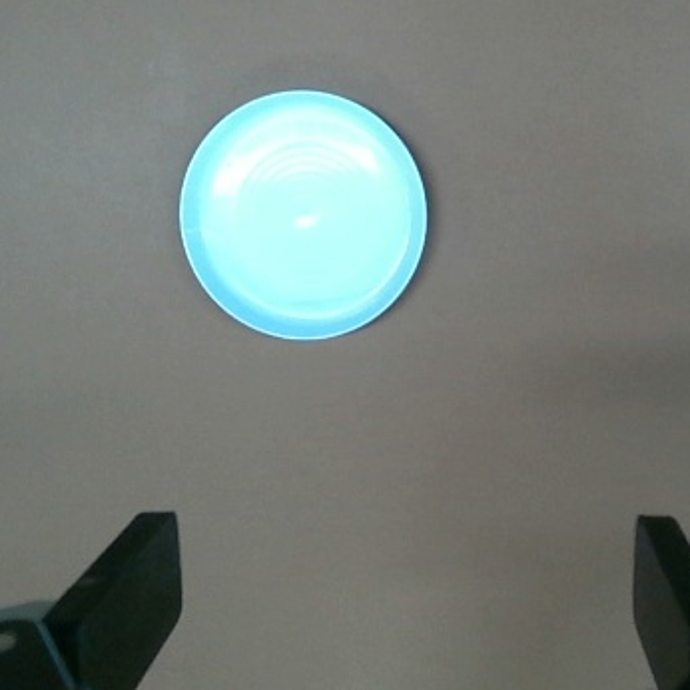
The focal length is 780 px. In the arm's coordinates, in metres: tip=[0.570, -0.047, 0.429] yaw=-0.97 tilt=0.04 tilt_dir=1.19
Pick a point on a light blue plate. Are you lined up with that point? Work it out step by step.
Light blue plate: pixel (304, 198)
Going straight down, the gripper lands at: (455, 317)
Offset right in the picture ≈ -0.112 m
Offset up in the picture ≈ 0.094 m
Picture right, in the arm's axes = (cos(yaw), sin(yaw)) = (cos(-0.97), sin(-0.97)) = (0.565, -0.825)
Picture up, in the arm's axes = (-sin(yaw), cos(yaw)) = (0.825, 0.565)
Move = offset right * picture right + offset up * picture up = -0.112 * (0.565, -0.825) + 0.094 * (0.825, 0.565) = (0.014, 0.146) m
Goal = tip + move = (0.570, -0.047) + (0.014, 0.146) = (0.584, 0.099) m
Distance to move = sqrt(0.014^2 + 0.146^2) = 0.147 m
Lined up (within 0.02 m)? 0.147 >= 0.02, so no
